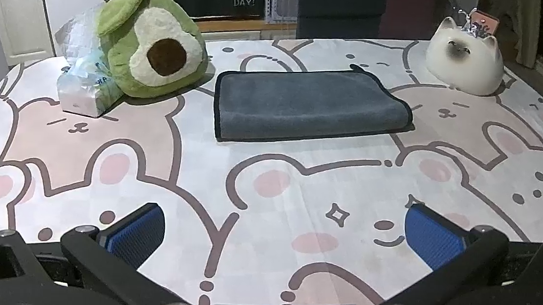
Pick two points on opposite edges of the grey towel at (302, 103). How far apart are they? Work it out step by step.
True size ≈ 30.1 cm
Endpoints: (213, 108), (399, 98)
Size in the image = √((399 - 213)² + (108 - 98)²) = 186 px
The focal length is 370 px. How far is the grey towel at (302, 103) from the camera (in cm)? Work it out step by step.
Distance from the camera = focal length · true size / size in the image = 370 · 30.1 / 186 = 59.9 cm
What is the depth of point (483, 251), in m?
0.077
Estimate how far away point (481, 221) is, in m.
0.402
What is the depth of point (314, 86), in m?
0.633
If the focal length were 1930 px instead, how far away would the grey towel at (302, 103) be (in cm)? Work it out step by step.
Distance from the camera = focal length · true size / size in the image = 1930 · 30.1 / 186 = 312.3 cm
